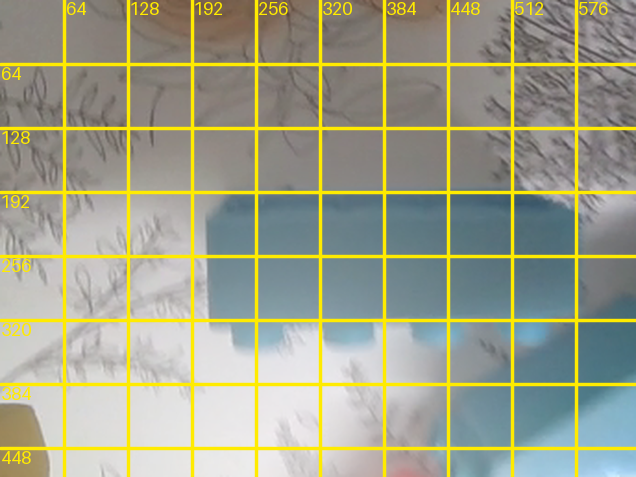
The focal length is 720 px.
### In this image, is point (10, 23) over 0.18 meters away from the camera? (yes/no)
no

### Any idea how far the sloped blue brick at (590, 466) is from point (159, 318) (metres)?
Roughly 0.089 meters in a straight line.

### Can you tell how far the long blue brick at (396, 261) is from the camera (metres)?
Roughly 0.121 meters.

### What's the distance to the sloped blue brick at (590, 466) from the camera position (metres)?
0.129 meters from the camera.

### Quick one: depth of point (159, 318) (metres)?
It's 0.155 meters away.

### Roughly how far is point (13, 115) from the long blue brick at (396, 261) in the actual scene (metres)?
Looks like 0.083 meters.

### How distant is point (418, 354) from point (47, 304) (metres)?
About 0.078 meters, straight-line.

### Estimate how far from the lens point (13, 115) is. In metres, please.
The camera is 0.146 meters from point (13, 115).

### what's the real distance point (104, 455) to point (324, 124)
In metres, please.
Roughly 0.084 meters in a straight line.

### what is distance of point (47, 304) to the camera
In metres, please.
Around 0.153 meters.

